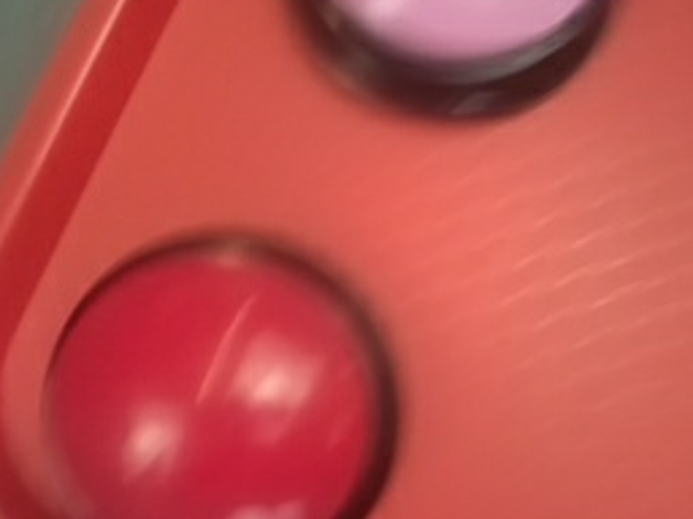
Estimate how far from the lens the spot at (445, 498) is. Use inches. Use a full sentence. In this image, the depth of the spot at (445, 498) is roughly 8.6 inches.
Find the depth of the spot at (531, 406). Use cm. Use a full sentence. The spot at (531, 406) appears at a camera distance of 22.1 centimetres.
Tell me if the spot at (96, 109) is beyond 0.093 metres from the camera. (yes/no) yes
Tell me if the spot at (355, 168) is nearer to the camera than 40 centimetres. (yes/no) yes
